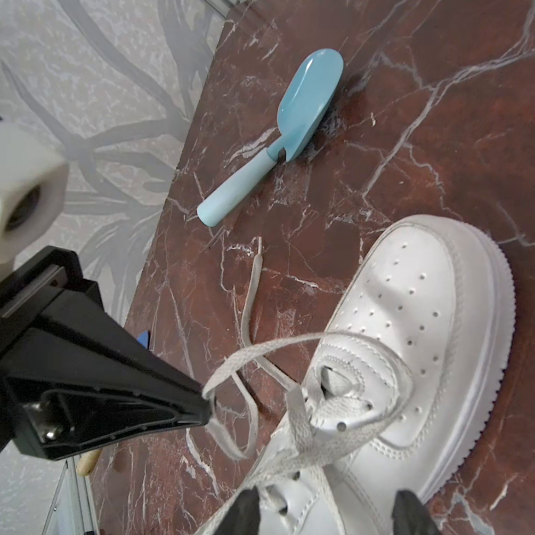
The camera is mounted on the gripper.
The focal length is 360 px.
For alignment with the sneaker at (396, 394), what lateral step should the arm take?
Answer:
Right: 30 mm
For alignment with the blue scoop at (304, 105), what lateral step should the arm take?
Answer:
Left: 11 mm
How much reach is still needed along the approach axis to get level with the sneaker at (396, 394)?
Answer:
47 mm
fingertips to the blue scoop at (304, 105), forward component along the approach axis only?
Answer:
293 mm
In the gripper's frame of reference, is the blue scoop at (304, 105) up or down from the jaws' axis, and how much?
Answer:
Up: 88 mm
